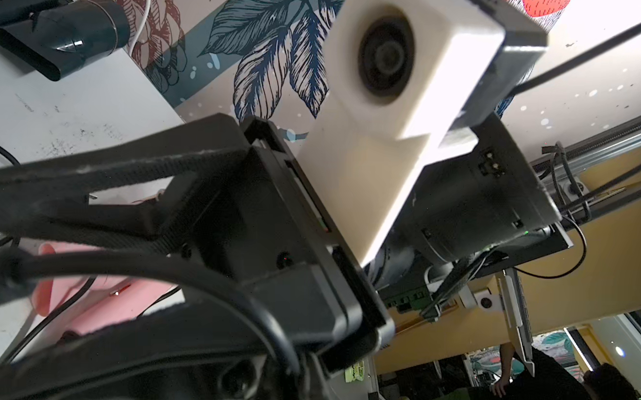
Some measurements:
1. I'm trying to figure out if pixel (515, 170) or pixel (366, 37) is closer to the camera. Which?
Pixel (366, 37).
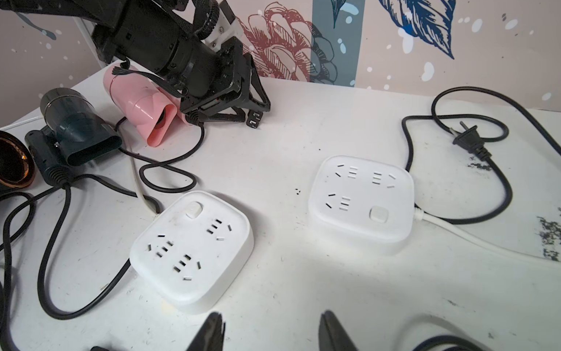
2. I'm trying to figure out if the central power strip at pixel (191, 249) or pixel (393, 154) is closer to the camera. Which?
The central power strip at pixel (191, 249).
